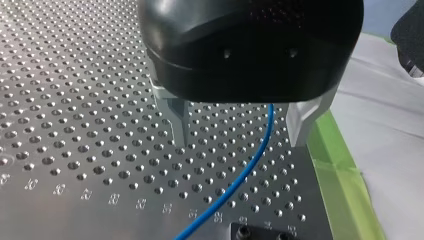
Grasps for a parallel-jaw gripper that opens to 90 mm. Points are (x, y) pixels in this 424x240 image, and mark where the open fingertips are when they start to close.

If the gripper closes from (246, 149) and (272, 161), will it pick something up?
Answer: Yes

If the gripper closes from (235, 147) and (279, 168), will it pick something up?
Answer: Yes

